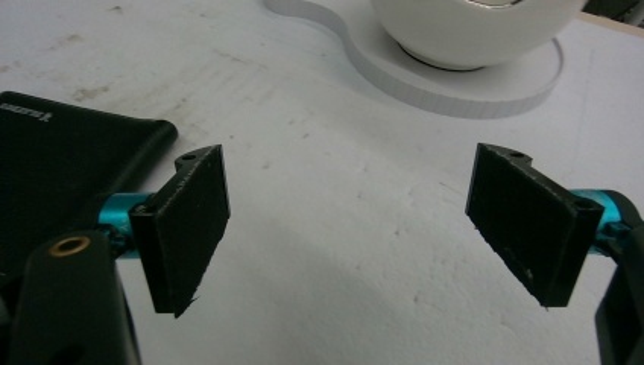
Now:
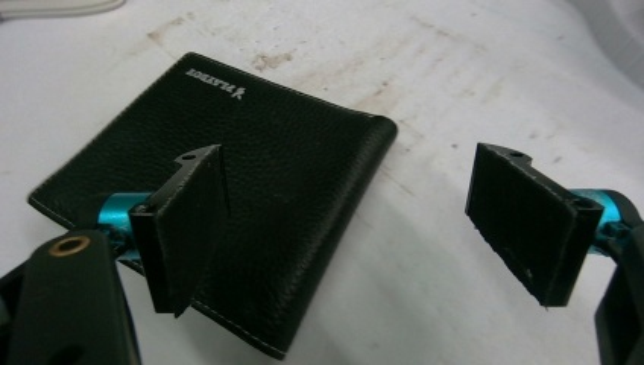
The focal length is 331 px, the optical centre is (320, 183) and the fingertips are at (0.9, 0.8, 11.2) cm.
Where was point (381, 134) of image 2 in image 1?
[161, 133]
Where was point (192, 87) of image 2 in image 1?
[4, 117]
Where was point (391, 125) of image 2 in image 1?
[169, 125]
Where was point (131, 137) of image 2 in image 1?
out of view
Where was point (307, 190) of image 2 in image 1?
[93, 178]
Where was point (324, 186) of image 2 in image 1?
[107, 173]
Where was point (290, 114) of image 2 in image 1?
[88, 127]
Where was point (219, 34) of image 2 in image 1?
[44, 76]
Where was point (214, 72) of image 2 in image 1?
[25, 104]
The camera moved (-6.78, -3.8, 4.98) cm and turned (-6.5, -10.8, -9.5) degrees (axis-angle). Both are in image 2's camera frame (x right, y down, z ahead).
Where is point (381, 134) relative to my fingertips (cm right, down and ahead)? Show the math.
Same point in image 1: (161, 133)
Lens distortion: small
Corrected for the turn = (161, 133) rotated by (6.5, 10.8, 9.5) degrees = (242, 79)
Shift in x = 242 - 381 = -139 px
Pixels from centre = 242 - 320 = -78 px
Depth = (focal length * move right - pixels from centre * move ahead) / shift = (331 * (-6.78) - (-78) * 4.98) / (-139) = (-2244.18 - (-388.44)) / (-139) = -1855.74 / (-139) = 13.4 cm
Right of the camera = (x - centre x) * depth / focal length = (381 - 320) * 13.4 / 331 = 2.5 cm
Down from the camera = (y - centre y) * depth / focal length = (134 - 183) * 13.4 / 331 = -2.0 cm
From the fingertips = (right, down, depth) - fingertips = (2.5, -2.0, 13.4) - (0.9, 0.8, 11.2) = (1.6, -2.8, 2.2) cm
Would the fingertips close on that exact spot? no
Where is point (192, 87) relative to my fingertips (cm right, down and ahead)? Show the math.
Same point in image 1: (4, 117)
Lens distortion: small
Corrected for the turn = (4, 117) rotated by (6.5, 10.8, 9.5) degrees = (113, 47)
Shift in x = 113 - 192 = -79 px
Pixels from centre = 113 - 320 = -207 px
Depth = (focal length * move right - pixels from centre * move ahead) / shift = (331 * (-6.78) - (-207) * 4.98) / (-79) = (-2244.18 - (-1030.86)) / (-79) = -1213.32 / (-79) = 15.4 cm
Right of the camera = (x - centre x) * depth / focal length = (192 - 320) * 15.4 / 331 = -6.0 cm
Down from the camera = (y - centre y) * depth / focal length = (87 - 183) * 15.4 / 331 = -4.5 cm
From the fingertips = (right, down, depth) - fingertips = (-6.0, -4.5, 15.4) - (0.9, 0.8, 11.2) = (-6.9, -5.3, 4.2) cm
Would the fingertips close on that exact spot? no
